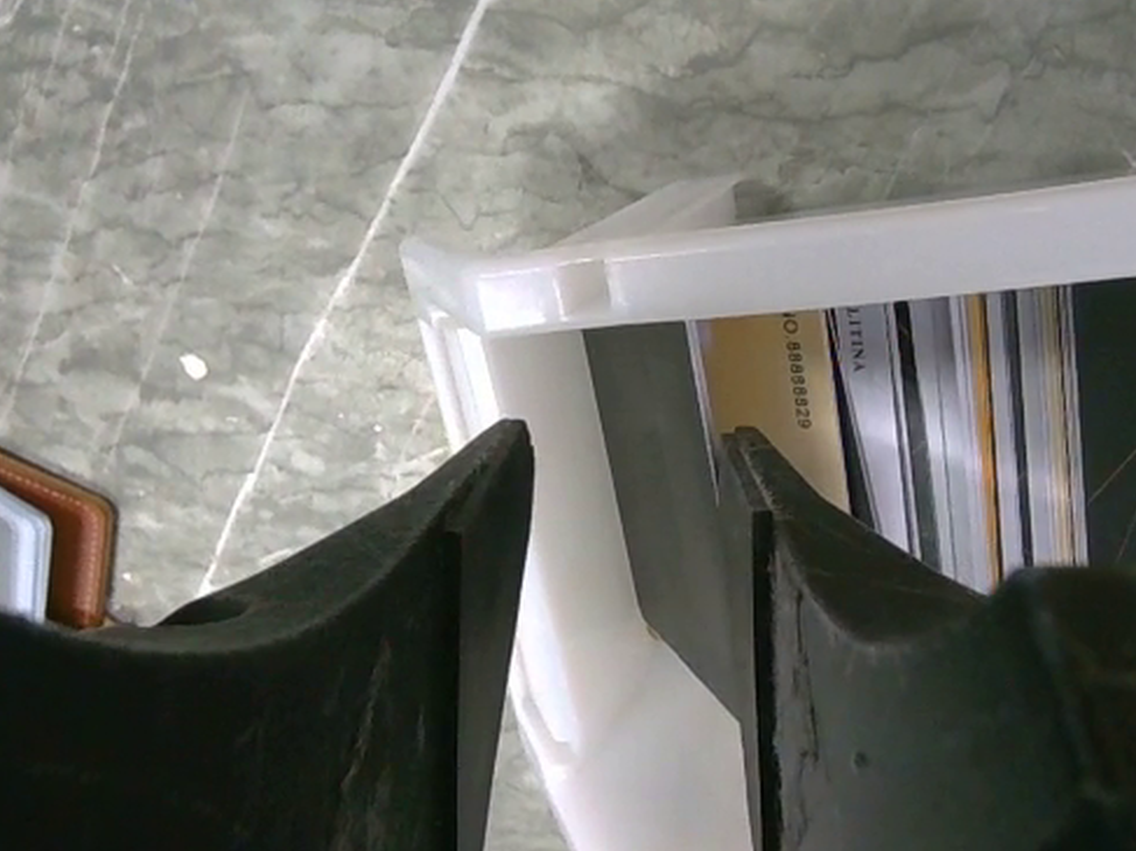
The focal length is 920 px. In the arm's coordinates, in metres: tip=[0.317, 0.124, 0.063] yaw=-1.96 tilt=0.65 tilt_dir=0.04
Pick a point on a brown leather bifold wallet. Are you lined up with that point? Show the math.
Brown leather bifold wallet: pixel (85, 518)
Going straight down, the gripper lands at: (687, 373)
Error right in the image ≈ -0.185 m
Error up in the image ≈ -0.071 m
Image right, in the arm's axes = (cos(yaw), sin(yaw)) = (cos(-1.96), sin(-1.96)) = (-0.379, -0.925)
Image up, in the arm's axes = (-sin(yaw), cos(yaw)) = (0.925, -0.379)
Move = error right × image right + error up × image up = -0.185 × (-0.379, -0.925) + (-0.071) × (0.925, -0.379) = (0.004, 0.198) m
Target = tip + move = (0.317, 0.124) + (0.004, 0.198) = (0.321, 0.322) m
Distance to move = √(0.004² + 0.198²) = 0.198 m
Lined up (within 0.02 m)? 0.198 ≥ 0.02, so no
